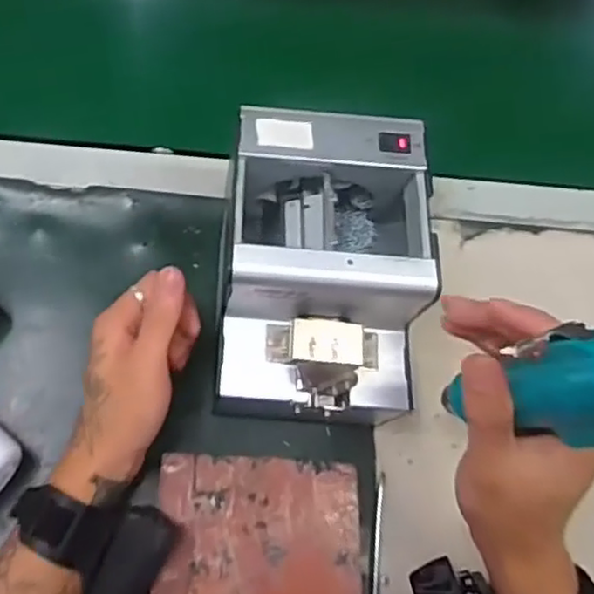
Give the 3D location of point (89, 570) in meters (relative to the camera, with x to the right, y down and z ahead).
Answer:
(-0.124, 0.158, 0.403)

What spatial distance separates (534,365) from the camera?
0.331m

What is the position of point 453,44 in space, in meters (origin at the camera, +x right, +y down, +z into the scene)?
(0.315, -0.516, 1.319)

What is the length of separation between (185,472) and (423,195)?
0.236 m

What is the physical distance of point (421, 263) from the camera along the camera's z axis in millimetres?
400

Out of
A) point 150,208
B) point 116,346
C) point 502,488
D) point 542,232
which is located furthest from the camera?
point 542,232

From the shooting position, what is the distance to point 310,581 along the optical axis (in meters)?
0.443

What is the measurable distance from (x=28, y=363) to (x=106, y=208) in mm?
136

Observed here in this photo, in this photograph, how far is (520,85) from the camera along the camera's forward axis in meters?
1.331

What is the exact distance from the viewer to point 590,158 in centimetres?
131.7

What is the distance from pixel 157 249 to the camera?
20.58 inches

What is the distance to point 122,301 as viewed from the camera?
1.422 feet

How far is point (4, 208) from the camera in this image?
0.513 m

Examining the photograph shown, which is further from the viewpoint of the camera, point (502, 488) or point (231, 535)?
point (231, 535)

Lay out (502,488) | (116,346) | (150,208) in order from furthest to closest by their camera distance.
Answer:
1. (150,208)
2. (116,346)
3. (502,488)

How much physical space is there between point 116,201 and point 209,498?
0.242 meters

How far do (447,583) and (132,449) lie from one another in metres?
0.203

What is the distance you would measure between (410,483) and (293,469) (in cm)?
9.7

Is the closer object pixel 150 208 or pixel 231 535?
pixel 231 535

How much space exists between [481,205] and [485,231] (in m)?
0.027

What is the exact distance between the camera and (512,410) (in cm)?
35.5

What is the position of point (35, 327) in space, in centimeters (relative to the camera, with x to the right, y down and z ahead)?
(-20.3, 2.3, 49.8)

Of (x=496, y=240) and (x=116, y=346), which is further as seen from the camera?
(x=496, y=240)
